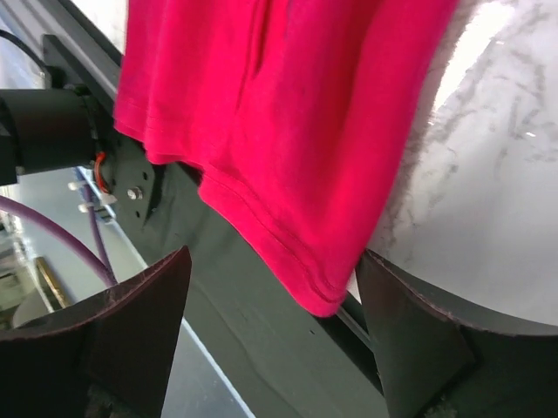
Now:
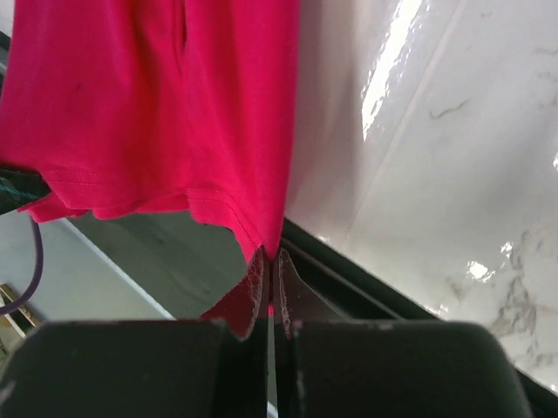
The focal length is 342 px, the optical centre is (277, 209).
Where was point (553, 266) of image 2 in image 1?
out of view
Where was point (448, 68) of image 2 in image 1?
out of view
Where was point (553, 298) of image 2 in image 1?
out of view
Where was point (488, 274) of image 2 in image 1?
out of view
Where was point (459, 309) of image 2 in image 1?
out of view
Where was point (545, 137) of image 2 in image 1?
out of view
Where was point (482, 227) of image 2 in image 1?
out of view
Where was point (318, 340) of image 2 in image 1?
on the gripper
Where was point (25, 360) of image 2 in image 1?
on the gripper
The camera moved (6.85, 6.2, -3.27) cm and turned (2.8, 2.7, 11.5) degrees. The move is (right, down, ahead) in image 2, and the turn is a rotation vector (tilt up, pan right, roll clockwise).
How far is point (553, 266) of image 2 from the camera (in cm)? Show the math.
Same point in image 1: out of view, so can't triangulate
Depth ≈ 11.7 cm
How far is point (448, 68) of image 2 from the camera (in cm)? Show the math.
Same point in image 1: out of view, so can't triangulate
Depth ≈ 11.4 cm
